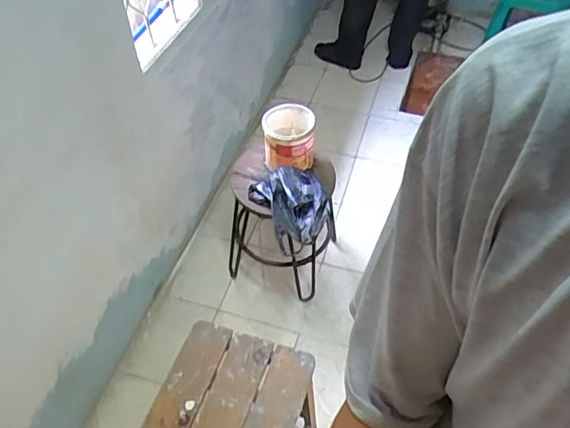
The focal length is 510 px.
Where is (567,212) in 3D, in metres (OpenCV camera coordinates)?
(0.128, -0.001, 0.229)

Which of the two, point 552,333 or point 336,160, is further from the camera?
point 336,160

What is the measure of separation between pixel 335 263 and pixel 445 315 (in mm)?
1610

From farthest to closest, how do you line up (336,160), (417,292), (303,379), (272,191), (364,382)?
(336,160)
(272,191)
(303,379)
(364,382)
(417,292)

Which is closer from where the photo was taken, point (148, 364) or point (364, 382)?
point (364, 382)

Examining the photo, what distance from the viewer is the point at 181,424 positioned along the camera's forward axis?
103.6 centimetres

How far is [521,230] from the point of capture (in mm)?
248

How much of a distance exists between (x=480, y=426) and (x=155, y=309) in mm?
1589

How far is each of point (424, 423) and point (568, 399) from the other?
0.181 metres

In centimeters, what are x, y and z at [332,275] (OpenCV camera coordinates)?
(18.0, 23.2, 190.7)

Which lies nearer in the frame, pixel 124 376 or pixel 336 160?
pixel 124 376

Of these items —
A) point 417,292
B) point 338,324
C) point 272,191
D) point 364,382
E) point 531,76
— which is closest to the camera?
point 531,76

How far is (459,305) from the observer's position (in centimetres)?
29.7

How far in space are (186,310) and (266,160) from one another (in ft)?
1.985

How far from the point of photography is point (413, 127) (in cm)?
271.0

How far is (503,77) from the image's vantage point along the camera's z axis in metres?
0.243

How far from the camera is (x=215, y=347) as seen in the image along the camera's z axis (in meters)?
1.157

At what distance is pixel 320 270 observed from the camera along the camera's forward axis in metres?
1.898

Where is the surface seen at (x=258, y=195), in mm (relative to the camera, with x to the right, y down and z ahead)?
(-81, -57, 1556)

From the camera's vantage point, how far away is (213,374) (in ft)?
3.700

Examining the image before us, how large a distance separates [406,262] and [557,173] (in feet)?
0.393

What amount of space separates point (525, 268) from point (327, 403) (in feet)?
4.679

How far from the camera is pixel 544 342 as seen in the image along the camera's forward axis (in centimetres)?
24.2
